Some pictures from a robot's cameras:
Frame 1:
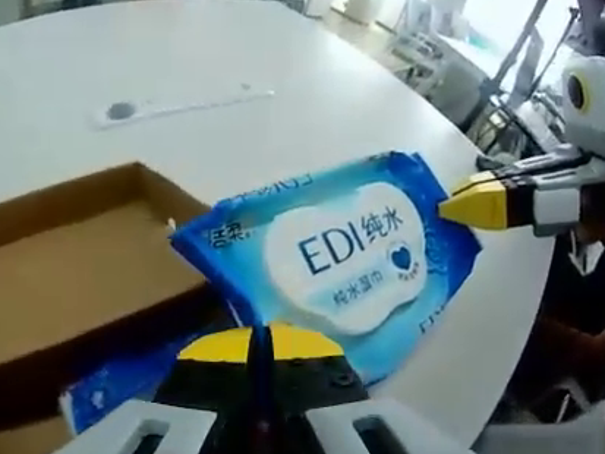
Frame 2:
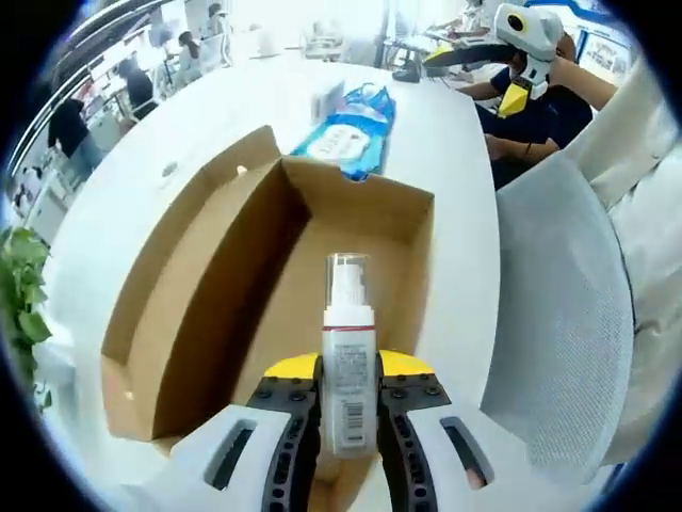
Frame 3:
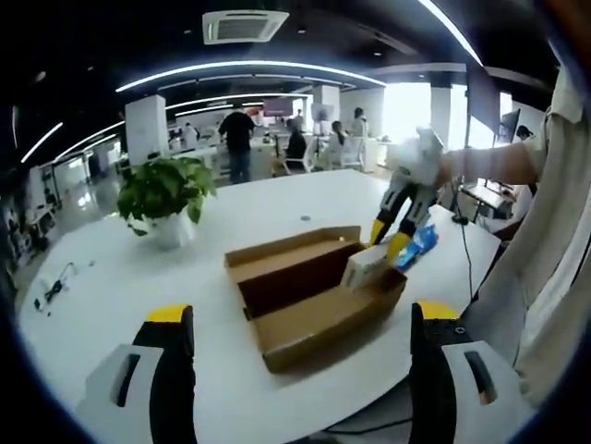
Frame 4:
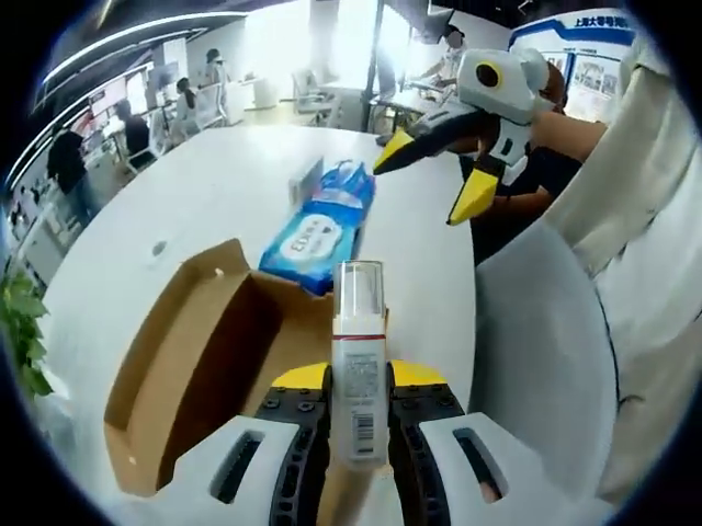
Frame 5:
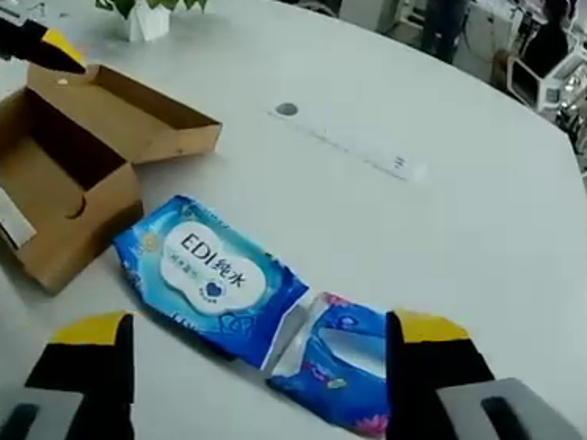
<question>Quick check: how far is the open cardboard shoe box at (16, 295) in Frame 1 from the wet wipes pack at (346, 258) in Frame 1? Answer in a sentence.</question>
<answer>My estimate is 23.3 cm.</answer>
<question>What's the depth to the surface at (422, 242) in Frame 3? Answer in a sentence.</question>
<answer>The depth is 51.7 cm.</answer>
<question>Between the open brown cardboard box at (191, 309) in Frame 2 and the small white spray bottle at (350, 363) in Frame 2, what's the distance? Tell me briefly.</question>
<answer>Straight line: 12.2 cm.</answer>
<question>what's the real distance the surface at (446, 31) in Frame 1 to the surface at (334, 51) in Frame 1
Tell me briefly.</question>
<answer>~307.5 cm</answer>
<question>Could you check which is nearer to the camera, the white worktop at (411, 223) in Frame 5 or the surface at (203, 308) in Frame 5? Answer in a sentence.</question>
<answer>That would be the surface at (203, 308) in Frame 5.</answer>
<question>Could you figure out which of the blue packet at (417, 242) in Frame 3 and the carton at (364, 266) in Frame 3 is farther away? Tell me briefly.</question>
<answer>Farther: the blue packet</answer>
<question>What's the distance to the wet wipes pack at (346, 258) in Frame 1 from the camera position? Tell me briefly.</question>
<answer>Close to 15.2 cm.</answer>
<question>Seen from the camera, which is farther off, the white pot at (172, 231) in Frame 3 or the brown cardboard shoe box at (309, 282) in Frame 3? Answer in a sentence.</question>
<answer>It would be the white pot.</answer>
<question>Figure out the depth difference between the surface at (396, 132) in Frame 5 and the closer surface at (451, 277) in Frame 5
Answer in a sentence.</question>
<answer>I'd say 17.2 cm.</answer>
